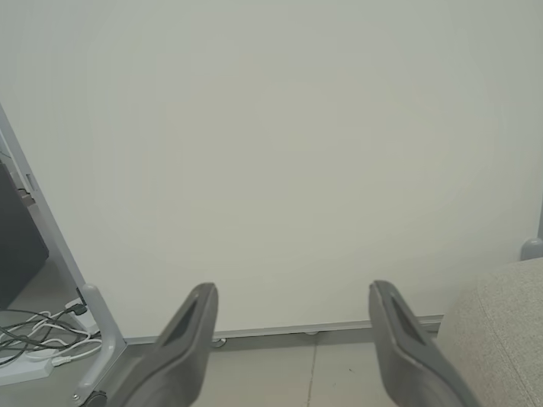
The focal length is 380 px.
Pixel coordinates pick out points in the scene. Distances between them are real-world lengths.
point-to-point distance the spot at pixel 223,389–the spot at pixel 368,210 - 0.49 m
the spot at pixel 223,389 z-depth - 0.78 m
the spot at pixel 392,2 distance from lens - 0.57 m
